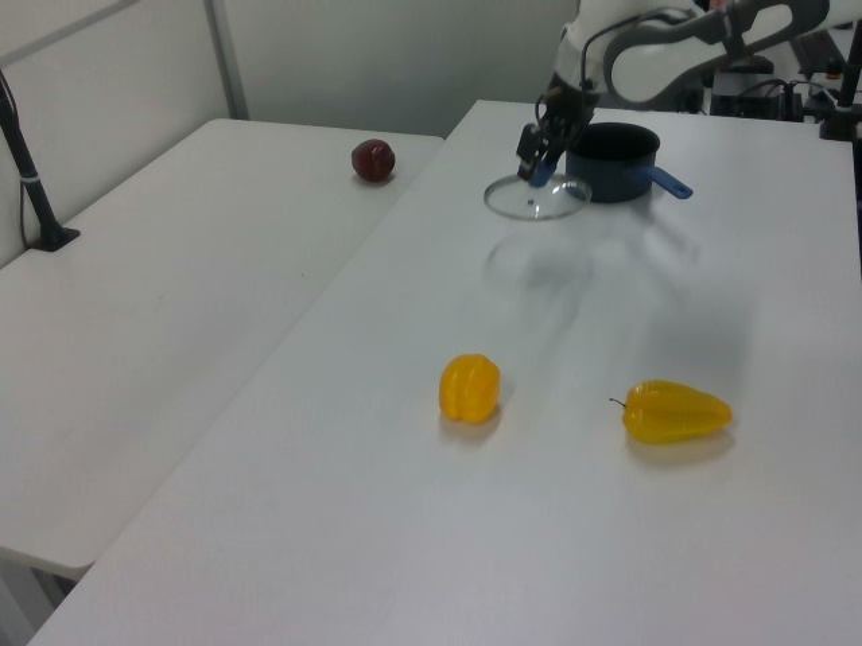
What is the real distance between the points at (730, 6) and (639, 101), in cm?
14.2
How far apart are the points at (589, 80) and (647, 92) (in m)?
0.143
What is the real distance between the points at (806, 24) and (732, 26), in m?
0.075
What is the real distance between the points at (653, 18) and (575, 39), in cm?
11.5
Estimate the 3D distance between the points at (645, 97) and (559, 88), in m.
0.184
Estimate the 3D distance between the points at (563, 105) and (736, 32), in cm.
28.2
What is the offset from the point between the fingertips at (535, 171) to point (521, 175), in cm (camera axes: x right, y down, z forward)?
-2.4, 1.2, -3.2
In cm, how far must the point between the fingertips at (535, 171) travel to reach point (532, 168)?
4.5
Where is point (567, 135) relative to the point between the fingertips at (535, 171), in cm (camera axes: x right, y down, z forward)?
4.1, -4.4, -5.3
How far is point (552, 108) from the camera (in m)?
1.160
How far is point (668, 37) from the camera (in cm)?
94.7
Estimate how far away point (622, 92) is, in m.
0.997
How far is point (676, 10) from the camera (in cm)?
102.0
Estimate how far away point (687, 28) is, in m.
0.936
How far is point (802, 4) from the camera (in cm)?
87.5
